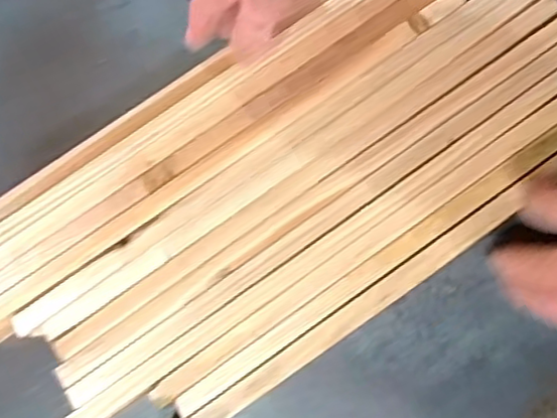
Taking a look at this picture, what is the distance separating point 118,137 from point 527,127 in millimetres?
332

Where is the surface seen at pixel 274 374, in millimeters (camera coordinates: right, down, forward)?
(-2, 124, 498)

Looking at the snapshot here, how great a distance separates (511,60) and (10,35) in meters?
0.458

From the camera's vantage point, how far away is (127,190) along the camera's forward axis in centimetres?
53.4

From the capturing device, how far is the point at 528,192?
495 mm

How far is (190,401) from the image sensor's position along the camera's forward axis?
1.643 feet

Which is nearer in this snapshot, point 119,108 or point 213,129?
point 213,129

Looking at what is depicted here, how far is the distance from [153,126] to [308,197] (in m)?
0.140

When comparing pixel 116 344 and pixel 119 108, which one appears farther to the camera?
pixel 119 108

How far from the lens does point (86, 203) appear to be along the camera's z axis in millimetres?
537

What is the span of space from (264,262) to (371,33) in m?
0.209

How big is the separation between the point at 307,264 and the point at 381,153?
106mm

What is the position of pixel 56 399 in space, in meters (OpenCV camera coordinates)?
(-0.183, 0.157, 0.570)

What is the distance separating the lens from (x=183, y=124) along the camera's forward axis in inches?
21.09

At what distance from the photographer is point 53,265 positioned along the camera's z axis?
0.533m

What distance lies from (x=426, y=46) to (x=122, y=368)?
1.154ft

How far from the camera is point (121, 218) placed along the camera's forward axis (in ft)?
1.742

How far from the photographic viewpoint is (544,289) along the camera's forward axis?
46.1 centimetres

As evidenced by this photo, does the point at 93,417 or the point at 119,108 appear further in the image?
the point at 119,108

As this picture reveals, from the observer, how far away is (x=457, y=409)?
0.520m

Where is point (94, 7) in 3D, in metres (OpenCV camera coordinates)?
(-0.174, -0.191, 0.620)
